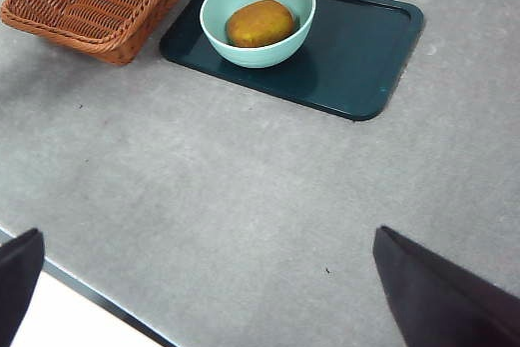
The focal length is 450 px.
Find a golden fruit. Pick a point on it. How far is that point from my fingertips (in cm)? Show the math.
Where the fingertips would meet: at (212, 242), depth ≈ 12.3 cm
Golden fruit: at (260, 23), depth ≈ 46.7 cm
Forward = object depth - fingertip depth = 46.7 - 12.3 = 34.4 cm
Right of the fingertips ≈ 5.3 cm
Down from the fingertips ≈ -14.4 cm
Straight-line distance = √(forward² + right² + down²) = √(34.4² + 5.3² + (-14.4)²) = 37.7 cm
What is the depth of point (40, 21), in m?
0.58
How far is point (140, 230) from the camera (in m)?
0.42
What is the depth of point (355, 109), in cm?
43.8
